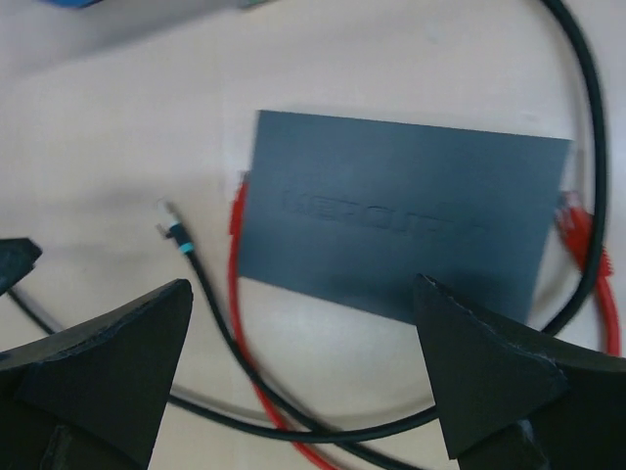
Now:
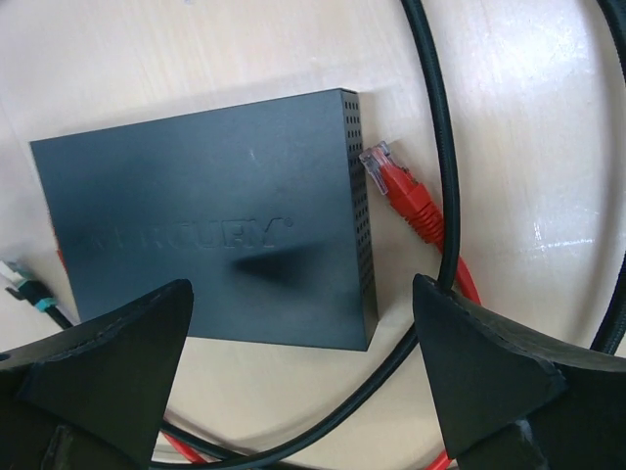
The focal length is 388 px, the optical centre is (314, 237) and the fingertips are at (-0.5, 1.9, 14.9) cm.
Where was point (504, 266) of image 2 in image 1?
out of view
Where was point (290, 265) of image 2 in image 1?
[473, 266]
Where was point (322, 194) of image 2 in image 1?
[524, 215]
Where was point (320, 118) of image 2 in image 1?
[544, 158]
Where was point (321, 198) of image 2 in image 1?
[522, 218]
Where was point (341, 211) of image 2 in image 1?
[538, 233]
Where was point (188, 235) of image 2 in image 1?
[383, 220]
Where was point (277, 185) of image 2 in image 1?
[485, 199]
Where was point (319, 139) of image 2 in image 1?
[538, 173]
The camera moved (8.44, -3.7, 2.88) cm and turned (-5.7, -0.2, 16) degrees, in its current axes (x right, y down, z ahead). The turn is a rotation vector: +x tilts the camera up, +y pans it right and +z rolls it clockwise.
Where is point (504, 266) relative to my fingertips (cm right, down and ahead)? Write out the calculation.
In image 1: out of view, so can't triangulate
Depth ≈ 15.1 cm
Right of the camera = (x - centre x) * depth / focal length = (504 - 314) * 15.1 / 388 = 7.4 cm
Down from the camera = (y - centre y) * depth / focal length = (266 - 237) * 15.1 / 388 = 1.1 cm
From the fingertips = (right, down, depth) - fingertips = (7.4, 1.1, 15.1) - (-0.5, 1.9, 14.9) = (7.9, -0.8, 0.2) cm
Between the fingers? no
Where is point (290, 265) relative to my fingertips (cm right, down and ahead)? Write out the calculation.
In image 1: (473, 266)
Lens distortion: small
Without the rotation = (473, 266) rotated by (5.7, 0.2, -16) degrees = (472, 183)
Disparity in x = 472 - 290 = 182 px
Pixels from centre = 472 - 314 = 158 px
Depth = (focal length * move right - pixels from centre * move ahead) / disparity = (388 * 8.44 - 158 * 2.88) / 182 = (3274.72 - 455.04) / 182 = 2819.68 / 182 = 15.5 cm
Right of the camera = (x - centre x) * depth / focal length = (290 - 314) * 15.5 / 388 = -1.0 cm
Down from the camera = (y - centre y) * depth / focal length = (265 - 237) * 15.5 / 388 = 1.1 cm
From the fingertips = (right, down, depth) - fingertips = (-1.0, 1.1, 15.5) - (-0.5, 1.9, 14.9) = (-0.5, -0.8, 0.6) cm
Between the fingers? maybe
